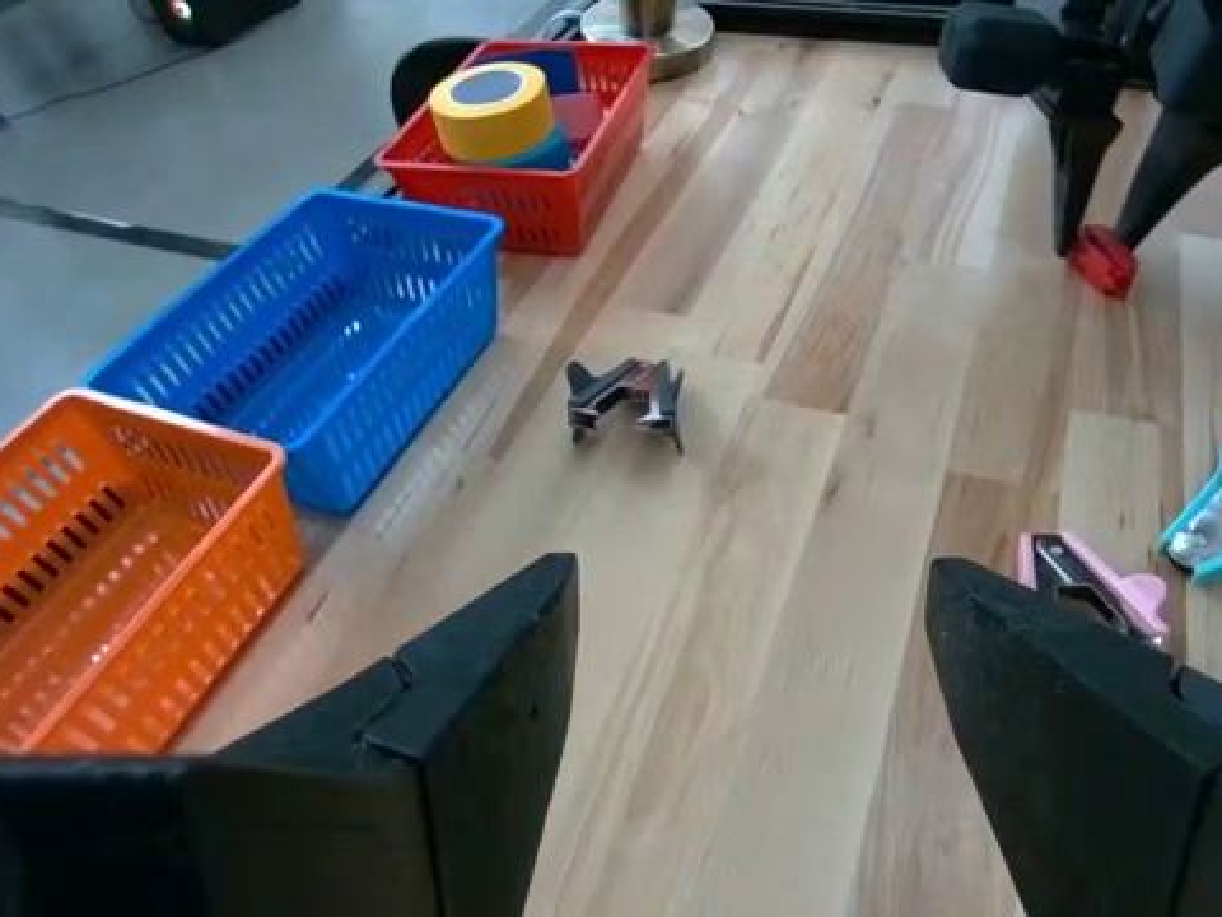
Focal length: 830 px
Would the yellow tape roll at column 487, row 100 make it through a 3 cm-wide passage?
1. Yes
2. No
2.
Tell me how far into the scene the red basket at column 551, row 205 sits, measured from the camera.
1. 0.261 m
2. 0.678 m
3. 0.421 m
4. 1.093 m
3.
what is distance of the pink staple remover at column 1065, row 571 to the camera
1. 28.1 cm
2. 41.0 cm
1.
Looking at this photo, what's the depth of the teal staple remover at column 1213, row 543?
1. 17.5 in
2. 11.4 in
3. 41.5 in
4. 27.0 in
2.
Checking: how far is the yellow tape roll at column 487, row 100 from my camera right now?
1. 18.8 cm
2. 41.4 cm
2.
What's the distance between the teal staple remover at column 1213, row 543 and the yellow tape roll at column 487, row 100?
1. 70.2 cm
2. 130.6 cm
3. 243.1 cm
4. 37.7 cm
4.
